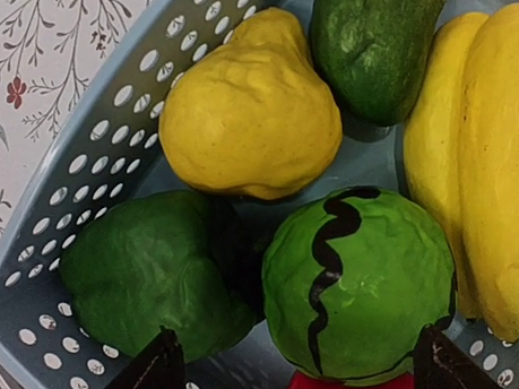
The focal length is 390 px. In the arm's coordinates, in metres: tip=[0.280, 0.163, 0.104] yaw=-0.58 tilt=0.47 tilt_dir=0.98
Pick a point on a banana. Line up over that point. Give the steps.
Banana: at (505, 72)
Going straight down, the gripper lands at: (296, 314)
Error right in the image ≈ 0.079 m
Error up in the image ≈ 0.080 m
Image right, in the arm's axes = (cos(yaw), sin(yaw)) = (cos(-0.58), sin(-0.58)) = (0.836, -0.548)
Image up, in the arm's axes = (-sin(yaw), cos(yaw)) = (0.548, 0.836)
Move = error right × image right + error up × image up = 0.079 × (0.836, -0.548) + 0.080 × (0.548, 0.836) = (0.110, 0.024) m
Goal = tip + move = (0.280, 0.163) + (0.110, 0.024) = (0.390, 0.187) m
Length of the move = √(0.110² + 0.024²) = 0.113 m
Lined up before the move (within 0.02 m)? 0.113 ≥ 0.02, so no
